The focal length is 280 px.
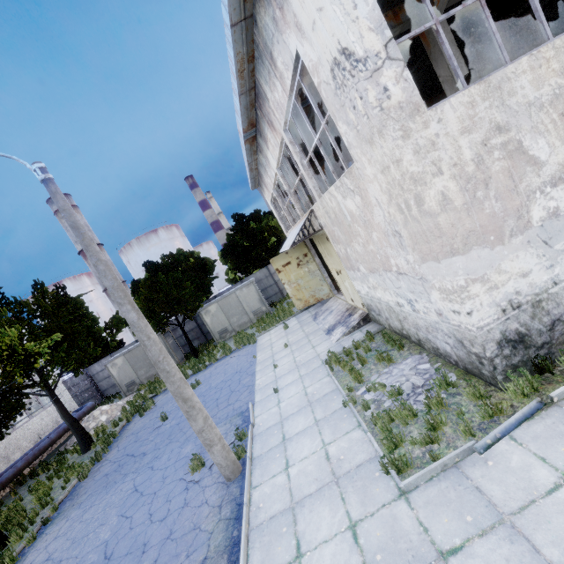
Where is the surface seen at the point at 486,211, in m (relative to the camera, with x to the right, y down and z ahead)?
(3.75, -1.28, 5.16)

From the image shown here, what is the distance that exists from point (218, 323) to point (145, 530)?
1733cm

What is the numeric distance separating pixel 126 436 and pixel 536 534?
16634 millimetres

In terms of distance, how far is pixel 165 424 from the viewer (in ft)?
44.0

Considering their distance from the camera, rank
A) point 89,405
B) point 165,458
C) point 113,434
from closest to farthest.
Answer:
point 165,458 → point 113,434 → point 89,405

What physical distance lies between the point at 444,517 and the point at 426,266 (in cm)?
409

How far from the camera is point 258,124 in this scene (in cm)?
1230

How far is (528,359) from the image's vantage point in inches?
215

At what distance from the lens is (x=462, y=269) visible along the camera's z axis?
5.21 meters

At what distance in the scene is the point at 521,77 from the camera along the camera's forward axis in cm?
502

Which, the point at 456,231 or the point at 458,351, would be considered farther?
the point at 458,351

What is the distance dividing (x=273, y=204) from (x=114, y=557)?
19.9 m

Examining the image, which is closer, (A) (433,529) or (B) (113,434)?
(A) (433,529)

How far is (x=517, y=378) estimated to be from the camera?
507cm

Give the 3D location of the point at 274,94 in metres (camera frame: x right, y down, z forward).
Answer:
(-0.23, -5.68, 8.55)

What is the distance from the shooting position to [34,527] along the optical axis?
10.6 metres

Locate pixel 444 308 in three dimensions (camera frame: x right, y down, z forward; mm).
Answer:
(3405, 563, 5906)

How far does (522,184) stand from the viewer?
517 centimetres

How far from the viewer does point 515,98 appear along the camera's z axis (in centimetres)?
504

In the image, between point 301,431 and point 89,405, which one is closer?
point 301,431

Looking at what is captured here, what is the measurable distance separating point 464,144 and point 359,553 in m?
6.91

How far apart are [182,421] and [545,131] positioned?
48.7 feet

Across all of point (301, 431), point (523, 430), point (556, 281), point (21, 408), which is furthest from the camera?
point (21, 408)
